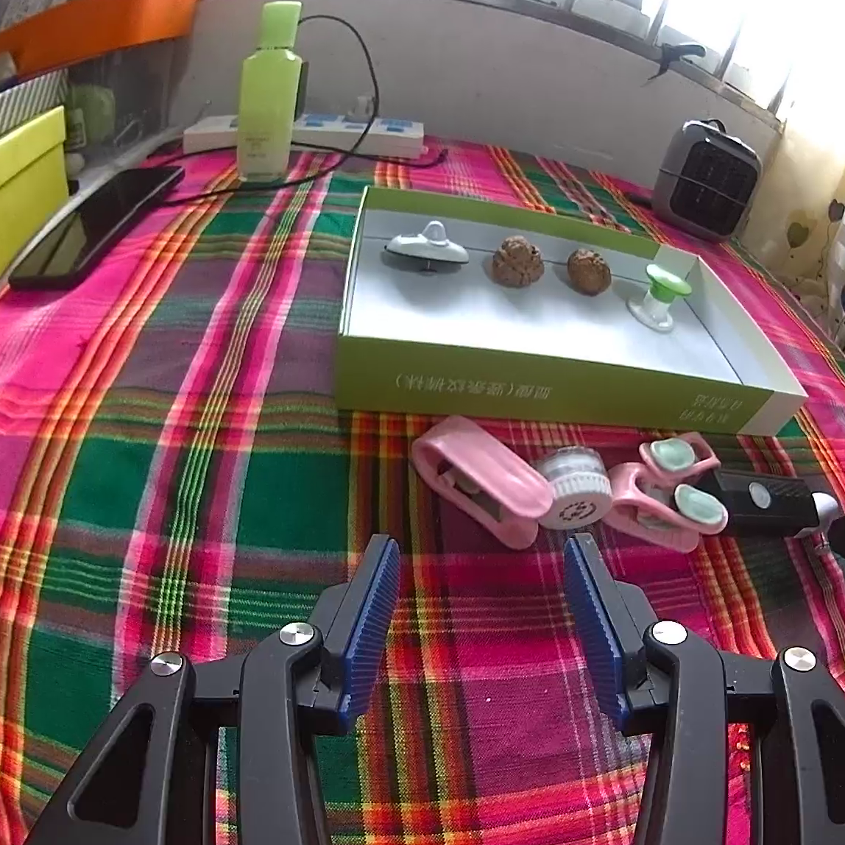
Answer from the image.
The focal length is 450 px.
Which object, the pink case at <453, 443> or the grey space heater, has the smaller real-world dimensions?
pink case
In the camera view, which way is the grey space heater from the pink case at <453, 443>: left or right?
right
Would getting the grey space heater to the pink case at <453, 443> involve moving it closer to the camera or farther from the camera?
closer
